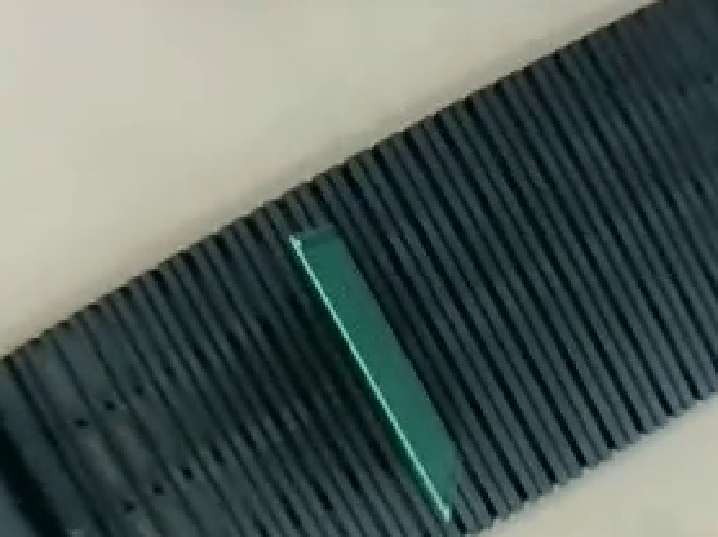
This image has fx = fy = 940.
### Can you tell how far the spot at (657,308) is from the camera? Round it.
Roughly 41cm.

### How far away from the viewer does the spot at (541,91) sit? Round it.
Close to 41cm.

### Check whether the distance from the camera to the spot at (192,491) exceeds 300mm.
Yep

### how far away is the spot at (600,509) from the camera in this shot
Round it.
Somewhere near 43cm.

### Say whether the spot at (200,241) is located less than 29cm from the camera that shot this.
Nope

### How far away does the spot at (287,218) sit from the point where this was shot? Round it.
About 41cm from the camera.

